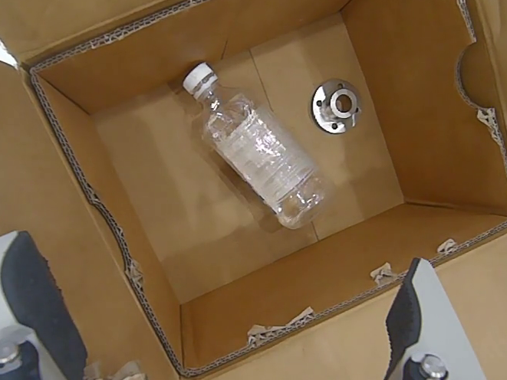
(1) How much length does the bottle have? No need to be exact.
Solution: About 19 cm.
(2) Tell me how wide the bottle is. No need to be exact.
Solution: About 6 cm.
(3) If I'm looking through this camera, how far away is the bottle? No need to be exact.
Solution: About 35 cm.
